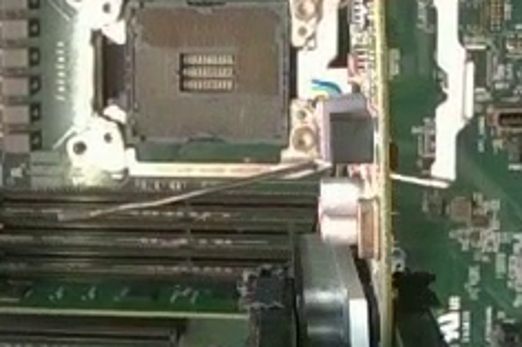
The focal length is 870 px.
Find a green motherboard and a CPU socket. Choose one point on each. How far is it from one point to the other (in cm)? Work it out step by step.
Green motherboard: at (505, 107), depth ≈ 30.8 cm
CPU socket: at (200, 71), depth ≈ 31.3 cm
Difference across the image ≈ 10.9 cm
Depth difference = 31.3 − 30.8 = 0.5 cm
Distance = √(difference across the image² + depth difference²) = √(10.9² + 0.5²) = 10.9 cm
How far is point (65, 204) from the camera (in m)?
0.317
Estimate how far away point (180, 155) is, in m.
0.315
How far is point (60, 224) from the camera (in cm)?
31.7
